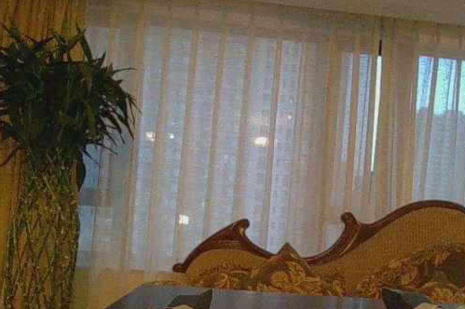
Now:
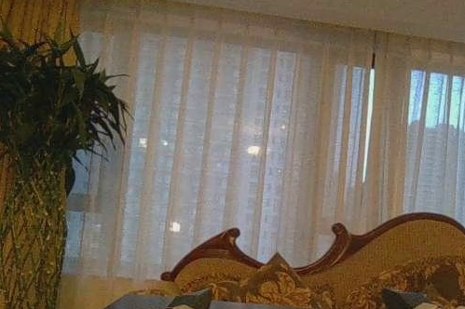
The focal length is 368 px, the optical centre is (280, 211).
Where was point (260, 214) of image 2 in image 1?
[269, 205]
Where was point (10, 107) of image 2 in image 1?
[21, 103]
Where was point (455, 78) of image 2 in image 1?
[464, 63]
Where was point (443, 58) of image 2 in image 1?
[451, 42]
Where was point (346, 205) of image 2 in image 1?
[355, 194]
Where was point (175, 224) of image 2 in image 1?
[184, 217]
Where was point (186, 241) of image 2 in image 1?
[196, 233]
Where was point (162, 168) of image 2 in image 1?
[171, 161]
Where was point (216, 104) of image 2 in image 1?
[223, 96]
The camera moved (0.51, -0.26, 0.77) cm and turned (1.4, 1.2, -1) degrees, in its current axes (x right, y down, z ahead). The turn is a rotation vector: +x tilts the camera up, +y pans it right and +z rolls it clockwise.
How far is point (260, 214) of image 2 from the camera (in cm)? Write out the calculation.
Same point in image 1: (269, 205)
Lens distortion: small
Corrected for the turn = (269, 205) rotated by (-1.4, -1.2, 1) degrees = (261, 214)
Parallax in x = 261 - 260 = 1 px, too small to triangulate
Depth by eye ~ 249.8 cm
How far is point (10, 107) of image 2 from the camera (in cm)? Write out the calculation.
Same point in image 1: (21, 103)
Lens distortion: small
Corrected for the turn = (21, 103) rotated by (-1.4, -1.2, 1) degrees = (13, 107)
Parallax in x = 13 - 10 = 3 px, too small to triangulate
Depth by eye ~ 154.5 cm
